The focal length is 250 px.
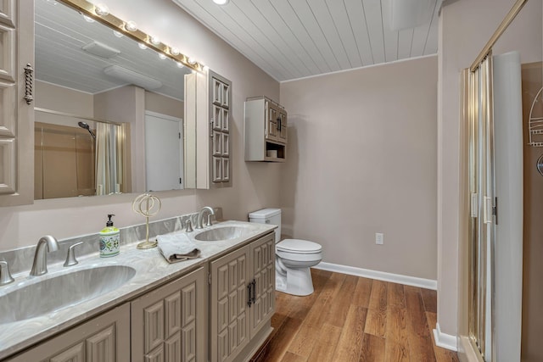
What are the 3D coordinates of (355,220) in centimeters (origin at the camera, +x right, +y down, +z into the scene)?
(97, 46, 294)

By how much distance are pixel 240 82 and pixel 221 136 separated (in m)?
0.77

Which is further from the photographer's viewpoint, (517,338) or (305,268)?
(305,268)

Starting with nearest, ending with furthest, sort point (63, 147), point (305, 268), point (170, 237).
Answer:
point (63, 147)
point (170, 237)
point (305, 268)

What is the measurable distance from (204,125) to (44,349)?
4.94 ft

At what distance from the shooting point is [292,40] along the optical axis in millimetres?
2273

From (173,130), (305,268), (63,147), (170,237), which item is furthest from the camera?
(305,268)

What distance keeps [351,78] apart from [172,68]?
2.03m

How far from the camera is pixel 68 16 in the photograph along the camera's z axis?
1.20 metres

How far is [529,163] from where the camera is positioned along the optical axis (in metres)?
1.38

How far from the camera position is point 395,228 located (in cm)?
275

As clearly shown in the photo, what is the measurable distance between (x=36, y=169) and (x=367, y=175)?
2.74 m

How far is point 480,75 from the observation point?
1.42 meters

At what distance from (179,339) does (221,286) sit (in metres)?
0.31

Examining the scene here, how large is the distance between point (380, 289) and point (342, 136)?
5.59ft

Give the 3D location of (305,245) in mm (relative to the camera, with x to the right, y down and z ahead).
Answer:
(339, 651, 2559)

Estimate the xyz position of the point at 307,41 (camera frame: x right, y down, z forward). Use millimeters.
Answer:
(328, -1265, 2303)

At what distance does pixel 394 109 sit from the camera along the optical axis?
8.93ft

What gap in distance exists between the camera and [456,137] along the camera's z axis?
5.65 ft

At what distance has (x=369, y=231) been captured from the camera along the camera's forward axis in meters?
2.88

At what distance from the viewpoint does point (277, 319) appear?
2088mm

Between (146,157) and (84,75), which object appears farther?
(146,157)

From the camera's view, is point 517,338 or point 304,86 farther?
point 304,86
